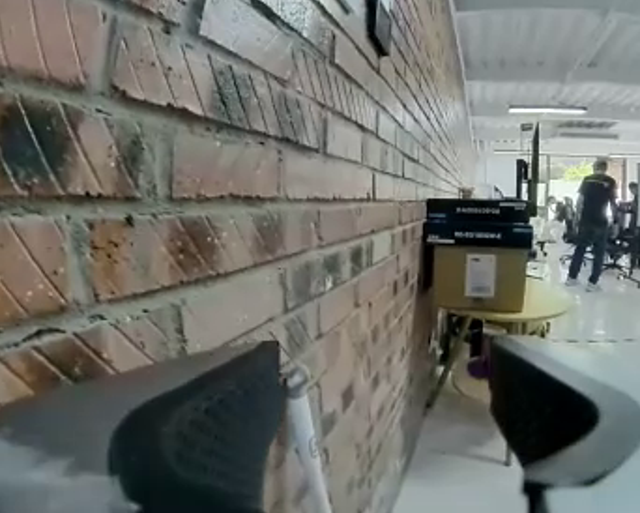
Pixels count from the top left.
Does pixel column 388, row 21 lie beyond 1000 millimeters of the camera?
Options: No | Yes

No

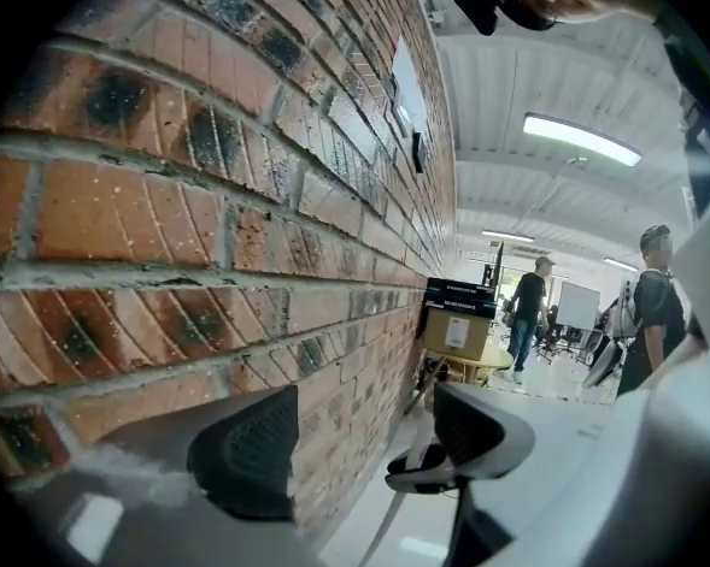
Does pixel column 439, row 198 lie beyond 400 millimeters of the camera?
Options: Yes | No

Yes

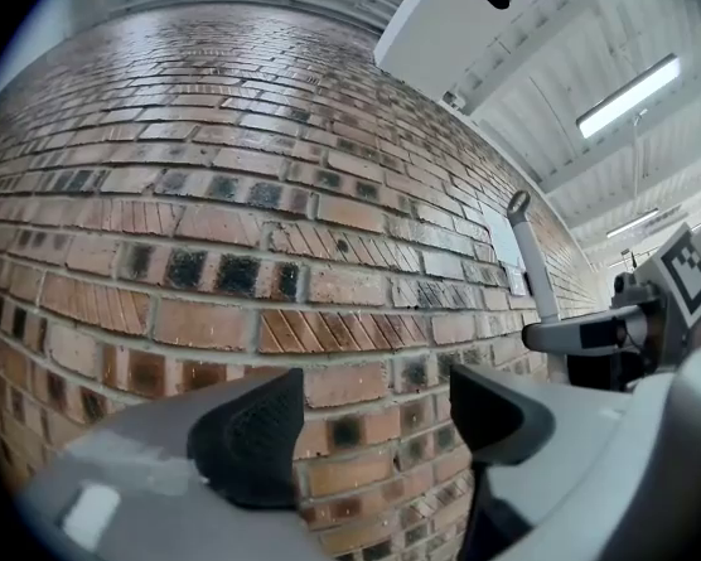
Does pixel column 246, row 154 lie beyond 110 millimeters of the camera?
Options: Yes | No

Yes

